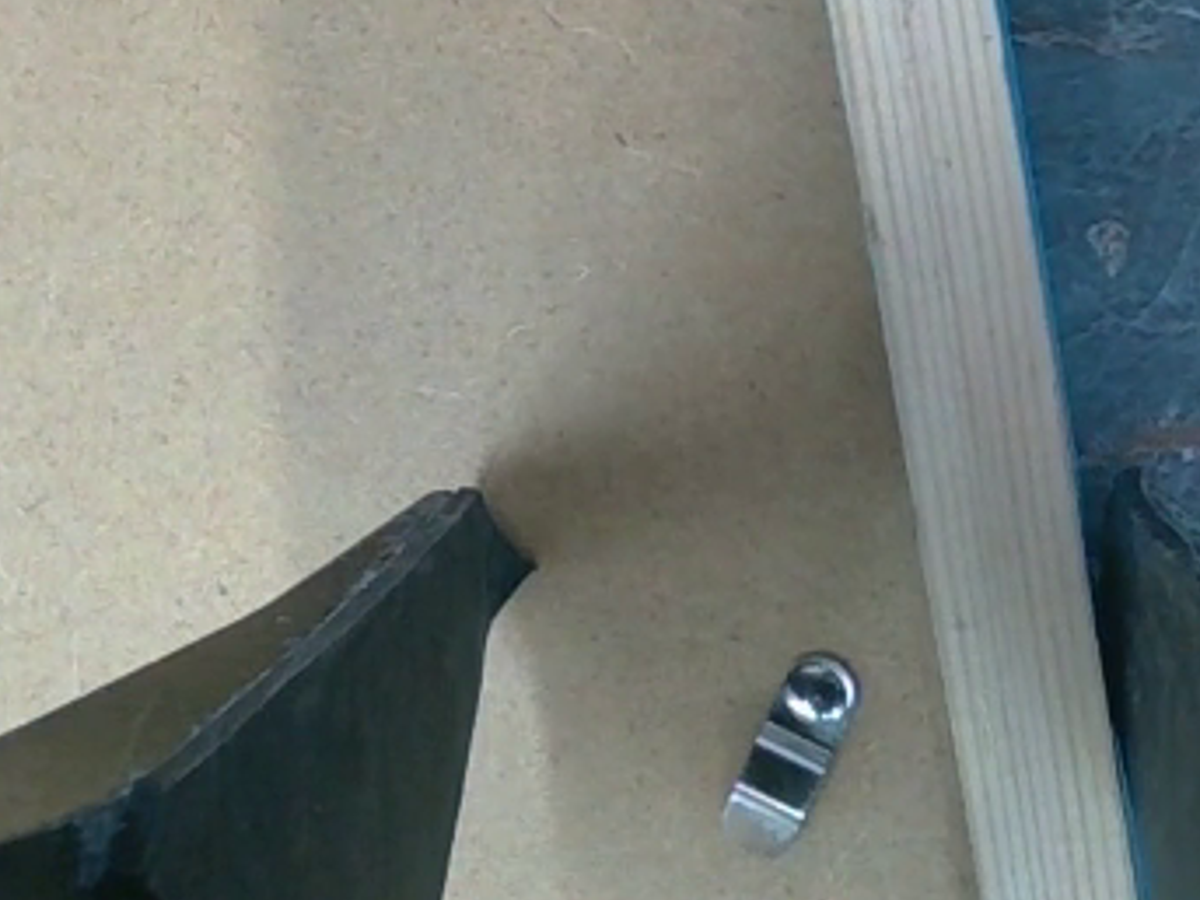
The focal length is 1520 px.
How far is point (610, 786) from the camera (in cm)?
15.9
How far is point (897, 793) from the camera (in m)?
0.155
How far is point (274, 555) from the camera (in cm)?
16.0
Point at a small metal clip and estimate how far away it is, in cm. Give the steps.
Location: (809, 712)
Edge pixels: (749, 845), (838, 658)
Apparent size = sqrt((838 - 749)^2 + (845 - 658)^2) = 207 px
Physical size ≈ 2.2 cm
Depth = focal length * physical size / apparent size = 1520 * 2.2 / 207 = 16.2 cm
